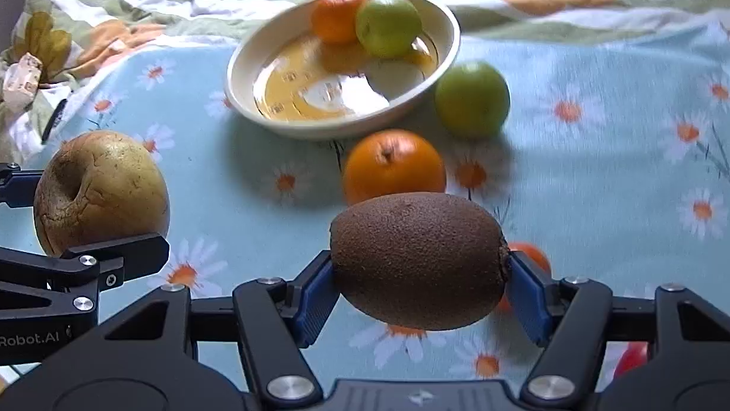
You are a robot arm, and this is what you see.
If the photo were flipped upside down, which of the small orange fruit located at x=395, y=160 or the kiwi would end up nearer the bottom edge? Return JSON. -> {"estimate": "the small orange fruit"}
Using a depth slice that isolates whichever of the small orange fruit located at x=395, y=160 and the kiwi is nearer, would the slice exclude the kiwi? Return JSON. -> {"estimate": "no"}
